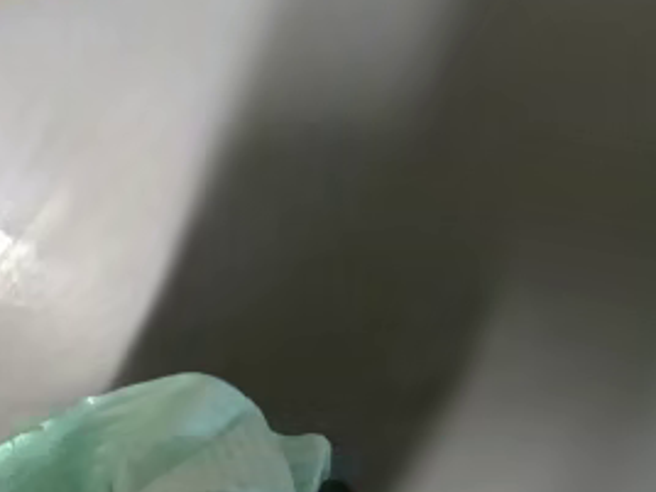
Estimate the camera's range to pixel <231, 35>. Answer in m. Pixel <231, 35> appears at a camera distance of 0.119 metres.
Camera-to-pixel <96, 380> range? Answer in m. Pixel <96, 380> has a depth from the camera of 0.129 metres.
how far apart pixel <96, 380> and pixel <135, 111>
Answer in m. The straight-line distance between pixel <96, 380> and pixel <135, 111> is 0.045 metres.
Quick one: depth of pixel <123, 263>? Answer in m. Relative to the camera, pixel <123, 263> sits at a depth of 0.125 metres.
depth of pixel <135, 111>
Answer in m. From the viewpoint of this photo, pixel <135, 111> is 0.120 metres away.
